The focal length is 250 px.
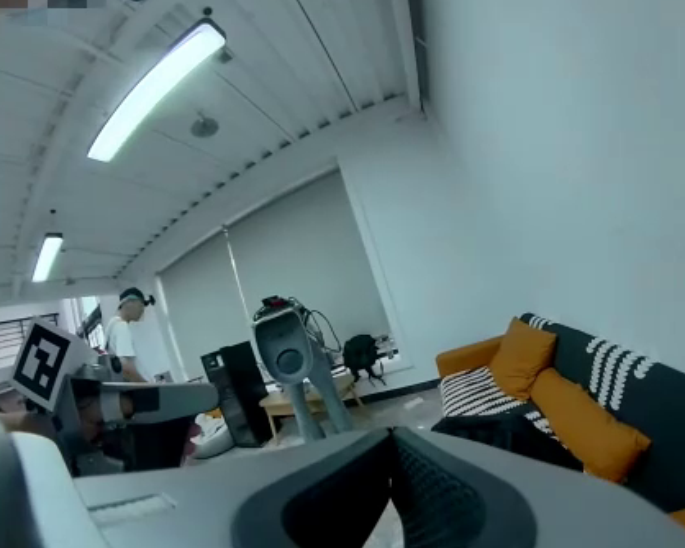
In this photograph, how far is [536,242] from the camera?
3.149 feet

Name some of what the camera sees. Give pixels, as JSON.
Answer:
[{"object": "person", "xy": [127, 330]}]

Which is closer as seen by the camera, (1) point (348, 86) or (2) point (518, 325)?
(2) point (518, 325)

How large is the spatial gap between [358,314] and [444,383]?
128.4 cm

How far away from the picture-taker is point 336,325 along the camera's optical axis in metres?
2.62

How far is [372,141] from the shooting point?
7.607 ft

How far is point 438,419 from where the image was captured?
1.54 meters

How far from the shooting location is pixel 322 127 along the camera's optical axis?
2422 millimetres

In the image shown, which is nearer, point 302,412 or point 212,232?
point 302,412

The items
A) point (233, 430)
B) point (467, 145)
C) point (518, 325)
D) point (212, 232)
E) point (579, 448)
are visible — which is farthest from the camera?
point (212, 232)

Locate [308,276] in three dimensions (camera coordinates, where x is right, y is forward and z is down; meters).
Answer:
(-0.364, 2.727, 0.024)

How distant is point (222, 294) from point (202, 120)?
2199mm

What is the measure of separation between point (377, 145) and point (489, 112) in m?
1.38

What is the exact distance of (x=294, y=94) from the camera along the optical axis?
1924mm

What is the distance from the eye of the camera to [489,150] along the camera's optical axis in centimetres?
120.0

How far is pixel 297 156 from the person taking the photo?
258.4cm

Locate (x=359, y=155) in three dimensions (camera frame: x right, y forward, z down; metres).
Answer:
(0.138, 2.361, -1.161)

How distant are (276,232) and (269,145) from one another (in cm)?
92.9
